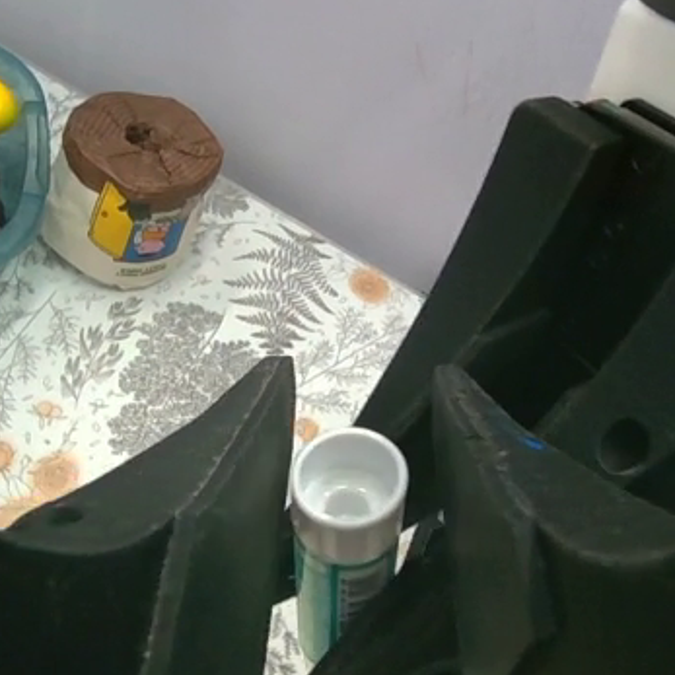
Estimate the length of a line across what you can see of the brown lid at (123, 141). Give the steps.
True span ≈ 11.3 cm
Endpoints: (67, 123), (218, 172)
Apparent span = √((218 - 67)² + (172 - 123)²) = 159 px
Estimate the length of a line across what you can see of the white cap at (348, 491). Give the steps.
True span ≈ 2.2 cm
Endpoints: (345, 563), (352, 429)
Apparent span = √((352 - 345)² + (563 - 429)²) = 134 px
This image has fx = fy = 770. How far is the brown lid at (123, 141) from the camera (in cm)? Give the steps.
Distance = focal length × true span / apparent span = 770 × 11.3 / 159 = 54.7 cm
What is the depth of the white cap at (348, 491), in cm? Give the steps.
Distance = focal length × true span / apparent span = 770 × 2.2 / 134 = 12.6 cm
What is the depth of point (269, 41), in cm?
67.5
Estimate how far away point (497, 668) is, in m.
0.061
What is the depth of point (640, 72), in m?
0.156
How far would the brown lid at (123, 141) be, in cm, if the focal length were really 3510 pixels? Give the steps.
Distance = focal length × true span / apparent span = 3510 × 11.3 / 159 = 249.5 cm
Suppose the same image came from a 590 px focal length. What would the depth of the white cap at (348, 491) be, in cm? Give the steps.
Distance = focal length × true span / apparent span = 590 × 2.2 / 134 = 9.7 cm
